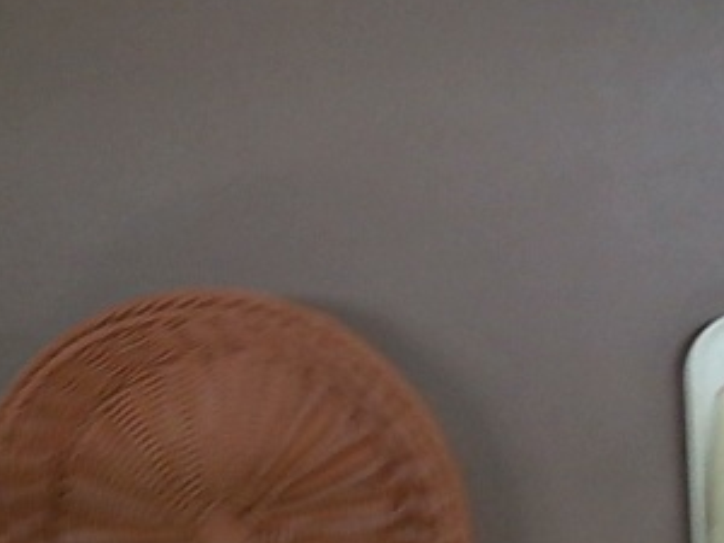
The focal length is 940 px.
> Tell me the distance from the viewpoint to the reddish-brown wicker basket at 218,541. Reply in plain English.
Measured from the camera, the reddish-brown wicker basket at 218,541 is 56.3 cm away.
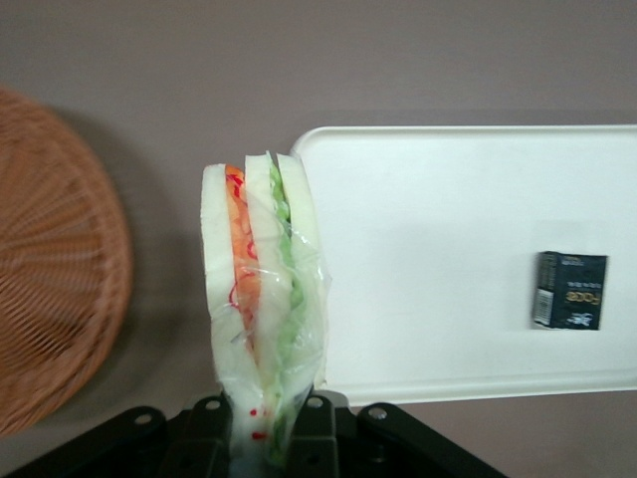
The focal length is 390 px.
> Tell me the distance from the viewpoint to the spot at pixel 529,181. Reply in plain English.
Measured from the camera, the spot at pixel 529,181 is 37.6 cm away.
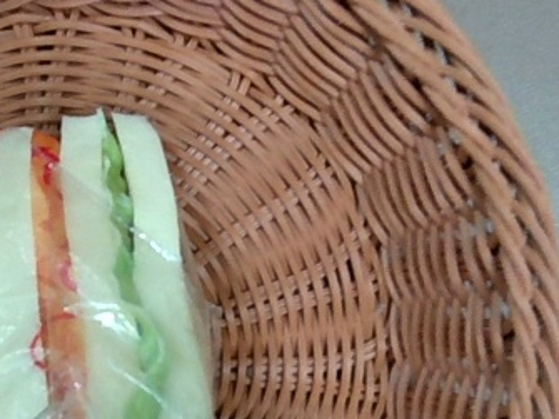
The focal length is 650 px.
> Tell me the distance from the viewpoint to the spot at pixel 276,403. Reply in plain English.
Measured from the camera, the spot at pixel 276,403 is 21.0 cm away.
